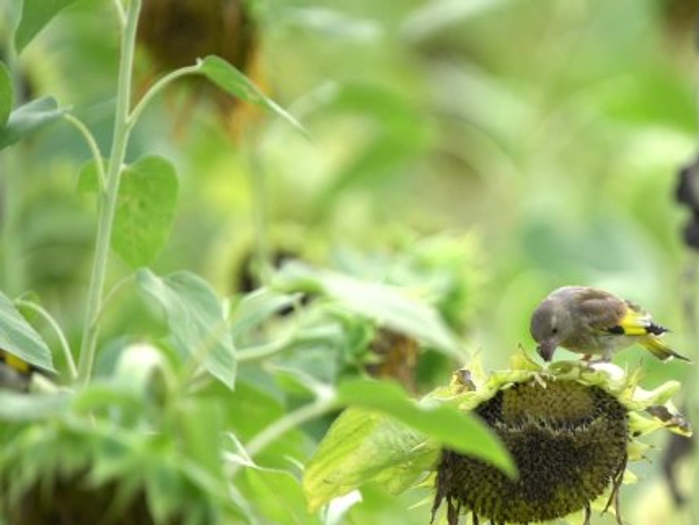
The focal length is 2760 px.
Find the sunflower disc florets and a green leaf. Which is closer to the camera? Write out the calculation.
Sunflower disc florets: at (548, 449), depth ≈ 209.6 cm
Green leaf: at (375, 304), depth ≈ 187.0 cm
Depths: 187.0 < 209.6
Answer: green leaf
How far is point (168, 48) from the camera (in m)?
2.749
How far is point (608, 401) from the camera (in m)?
2.132
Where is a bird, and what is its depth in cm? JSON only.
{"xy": [595, 325], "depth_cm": 225.8}
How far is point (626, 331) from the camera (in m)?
2.279
